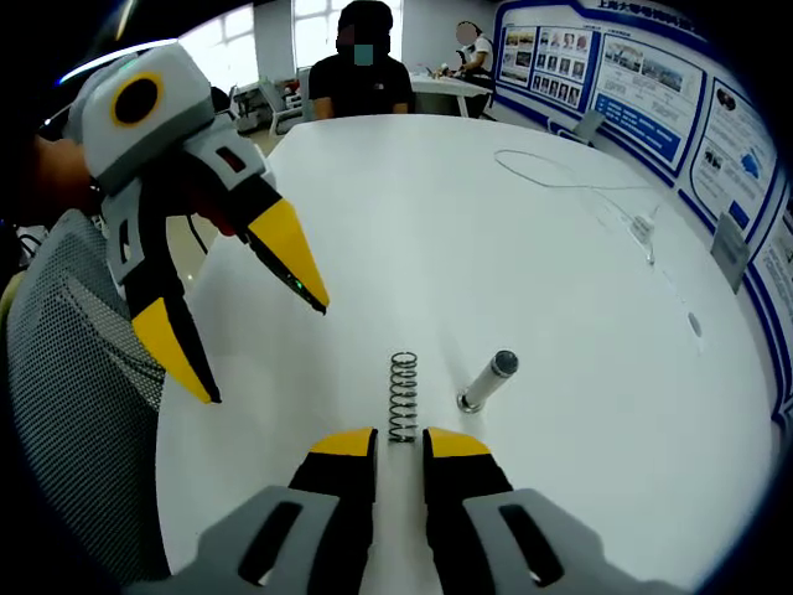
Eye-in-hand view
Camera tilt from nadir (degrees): 38
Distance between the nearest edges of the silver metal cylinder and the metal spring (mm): 24
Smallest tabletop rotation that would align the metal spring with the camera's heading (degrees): 0
